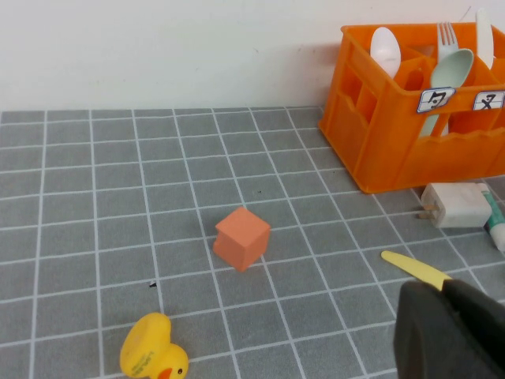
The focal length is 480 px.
> Would the NumPy slice img[:, img.shape[1] // 2:] include the yellow duck?
no
> On a centred gripper, which side is a bumper pad against the yellow duck least needed, left or right?
right
